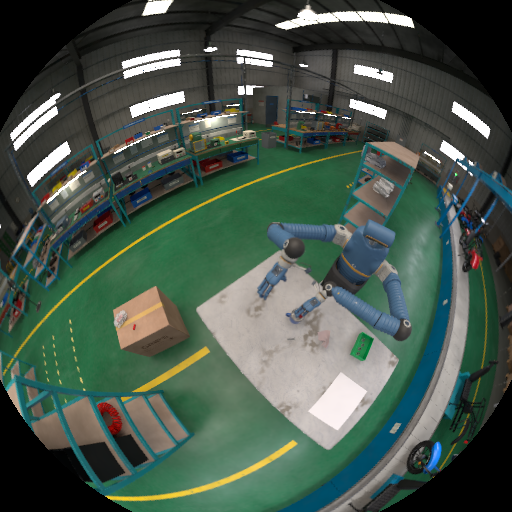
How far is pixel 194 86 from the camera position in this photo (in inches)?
221.61

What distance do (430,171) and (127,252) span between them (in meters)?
13.251

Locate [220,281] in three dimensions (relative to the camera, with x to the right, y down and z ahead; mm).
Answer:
(-463, 332, 2184)

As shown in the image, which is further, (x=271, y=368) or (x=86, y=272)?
(x=86, y=272)

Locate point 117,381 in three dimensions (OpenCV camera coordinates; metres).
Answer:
(-1.765, 1.599, 1.238)

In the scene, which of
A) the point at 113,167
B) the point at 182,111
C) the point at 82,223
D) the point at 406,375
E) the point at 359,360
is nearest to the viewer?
the point at 359,360

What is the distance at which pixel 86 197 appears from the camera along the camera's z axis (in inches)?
90.65

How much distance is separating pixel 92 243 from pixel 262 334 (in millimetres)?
4275

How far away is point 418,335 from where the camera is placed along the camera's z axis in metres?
1.516

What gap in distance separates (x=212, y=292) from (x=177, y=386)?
1.254 m

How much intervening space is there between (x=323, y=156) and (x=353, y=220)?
4.367 meters

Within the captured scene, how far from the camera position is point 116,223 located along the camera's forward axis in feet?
9.971

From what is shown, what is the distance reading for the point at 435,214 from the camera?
3469 mm

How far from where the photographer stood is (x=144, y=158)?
9.274 ft

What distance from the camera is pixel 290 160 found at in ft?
15.260

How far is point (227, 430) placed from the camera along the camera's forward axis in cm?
108.1

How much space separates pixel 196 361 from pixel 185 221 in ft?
7.688

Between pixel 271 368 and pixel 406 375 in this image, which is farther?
pixel 406 375

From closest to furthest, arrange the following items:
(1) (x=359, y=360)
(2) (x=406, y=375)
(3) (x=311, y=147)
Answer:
(1) (x=359, y=360)
(2) (x=406, y=375)
(3) (x=311, y=147)

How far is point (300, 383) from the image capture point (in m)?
0.793

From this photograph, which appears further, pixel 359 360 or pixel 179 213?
pixel 179 213

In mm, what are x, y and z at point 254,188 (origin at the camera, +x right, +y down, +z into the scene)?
(-33, -1476, 3548)

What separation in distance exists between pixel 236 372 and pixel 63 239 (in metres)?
4.022
